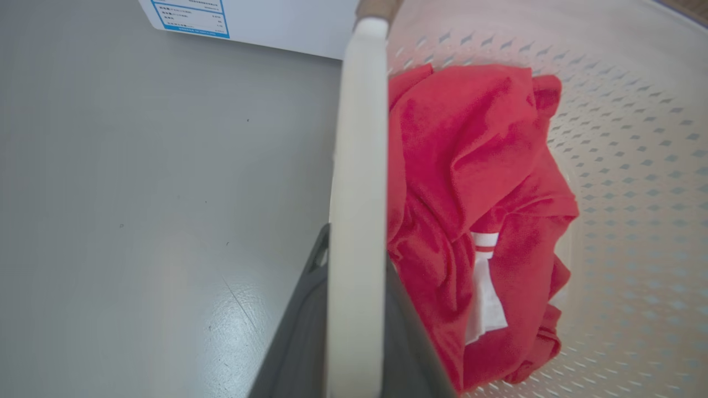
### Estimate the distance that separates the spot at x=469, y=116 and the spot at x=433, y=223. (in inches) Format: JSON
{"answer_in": 2.4}

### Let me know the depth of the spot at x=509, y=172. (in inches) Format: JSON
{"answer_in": 5.6}

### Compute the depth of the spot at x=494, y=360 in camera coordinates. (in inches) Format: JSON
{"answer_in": 6.1}

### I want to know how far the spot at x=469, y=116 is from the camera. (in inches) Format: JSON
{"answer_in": 5.6}

